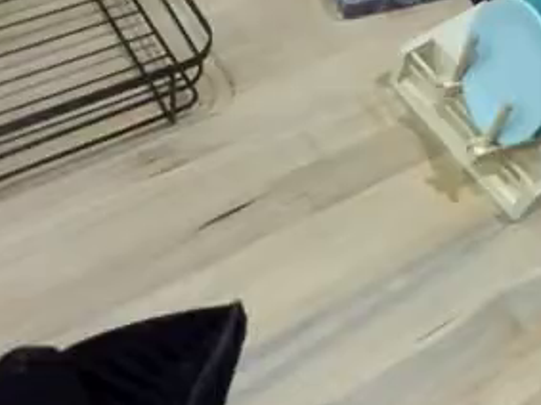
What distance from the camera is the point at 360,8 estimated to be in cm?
69.6

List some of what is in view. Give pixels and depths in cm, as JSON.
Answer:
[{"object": "rack", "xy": [2, 46], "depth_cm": 66.5}]

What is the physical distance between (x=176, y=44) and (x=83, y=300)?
0.26 m

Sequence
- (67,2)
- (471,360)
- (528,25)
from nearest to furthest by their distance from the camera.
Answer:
(528,25), (471,360), (67,2)

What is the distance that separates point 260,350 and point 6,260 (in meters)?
0.20

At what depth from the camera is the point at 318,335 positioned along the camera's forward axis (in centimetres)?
55.4

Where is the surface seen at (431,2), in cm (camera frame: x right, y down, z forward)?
(16.6, -20.8, 72.2)

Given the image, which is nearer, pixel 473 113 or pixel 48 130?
pixel 473 113

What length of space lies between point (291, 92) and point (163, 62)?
0.12 meters

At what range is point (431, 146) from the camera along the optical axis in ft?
2.11

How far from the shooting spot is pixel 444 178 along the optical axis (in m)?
0.63

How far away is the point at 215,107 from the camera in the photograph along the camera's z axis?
2.128ft

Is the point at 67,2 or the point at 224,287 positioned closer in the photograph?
the point at 224,287

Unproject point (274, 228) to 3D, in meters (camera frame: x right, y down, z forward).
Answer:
(0.004, 0.022, 0.596)

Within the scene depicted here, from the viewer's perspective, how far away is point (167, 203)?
0.60 meters

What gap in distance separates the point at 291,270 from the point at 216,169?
0.11 metres

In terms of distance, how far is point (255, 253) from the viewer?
0.58 metres

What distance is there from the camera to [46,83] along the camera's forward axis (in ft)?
2.13
